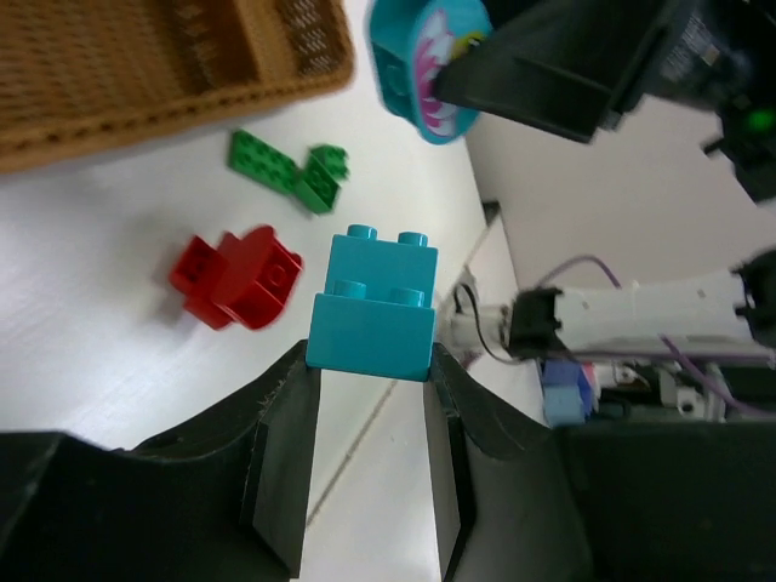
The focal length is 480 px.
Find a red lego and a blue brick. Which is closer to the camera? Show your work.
Red lego: pixel (240, 281), depth ≈ 28.8 cm
Blue brick: pixel (372, 326), depth ≈ 12.2 cm
Comparison: 12.2 < 28.8
Closer: blue brick
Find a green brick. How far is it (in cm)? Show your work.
Location: (255, 158)
Edge pixels: (254, 180), (271, 146)
Size in the image = sqrt((271 - 254)^2 + (180 - 146)^2) = 38 px
Real size ≈ 3.2 cm
Depth = focal length * real size / size in the image = 480 * 3.2 / 38 = 40.4 cm
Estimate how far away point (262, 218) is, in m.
0.395
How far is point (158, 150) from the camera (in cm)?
31.8
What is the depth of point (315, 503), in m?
0.433
